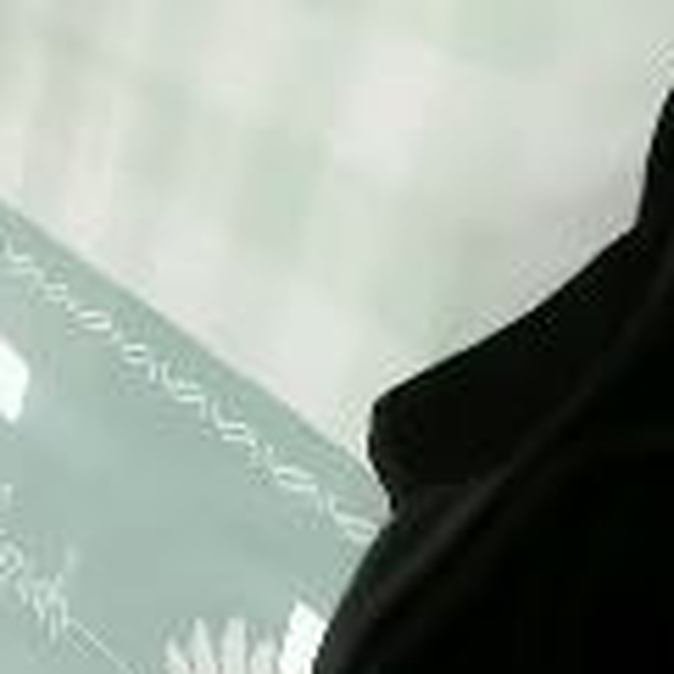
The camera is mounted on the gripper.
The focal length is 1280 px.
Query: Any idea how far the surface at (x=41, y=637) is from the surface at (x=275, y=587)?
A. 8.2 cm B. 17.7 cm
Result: B. 17.7 cm
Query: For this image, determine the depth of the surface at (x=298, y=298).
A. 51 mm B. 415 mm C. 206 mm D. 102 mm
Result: B. 415 mm
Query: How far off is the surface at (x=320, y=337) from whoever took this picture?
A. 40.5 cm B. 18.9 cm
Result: A. 40.5 cm
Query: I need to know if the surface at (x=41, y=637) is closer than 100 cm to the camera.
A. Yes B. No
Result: A. Yes
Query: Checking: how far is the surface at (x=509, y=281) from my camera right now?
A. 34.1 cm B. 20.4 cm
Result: A. 34.1 cm
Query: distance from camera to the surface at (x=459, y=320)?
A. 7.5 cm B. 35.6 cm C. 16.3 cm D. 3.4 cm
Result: B. 35.6 cm
